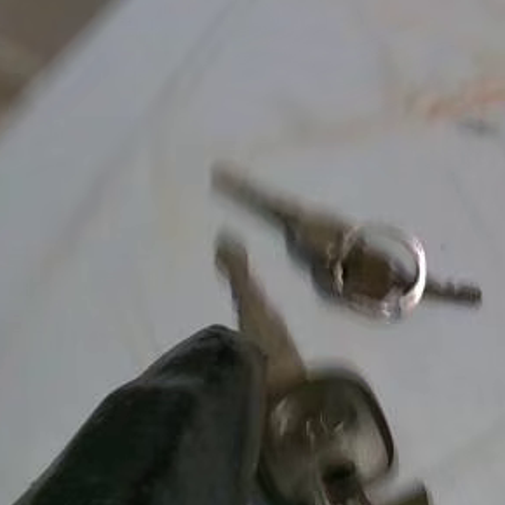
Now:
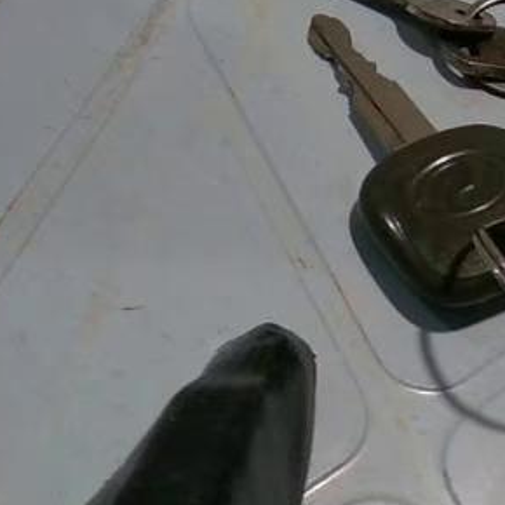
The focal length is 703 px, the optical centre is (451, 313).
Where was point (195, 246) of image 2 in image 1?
hidden
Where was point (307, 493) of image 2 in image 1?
out of view
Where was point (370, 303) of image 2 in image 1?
hidden
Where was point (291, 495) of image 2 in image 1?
on the gripper
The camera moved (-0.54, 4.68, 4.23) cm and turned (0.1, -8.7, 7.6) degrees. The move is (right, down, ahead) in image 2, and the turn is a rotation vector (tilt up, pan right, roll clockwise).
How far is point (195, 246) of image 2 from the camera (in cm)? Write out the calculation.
Same point in image 1: hidden, so can't triangulate
Estimated depth ≈ 11.3 cm
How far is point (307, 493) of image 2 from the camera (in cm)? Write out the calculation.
Same point in image 1: out of view, so can't triangulate
Estimated depth ≈ 9.8 cm
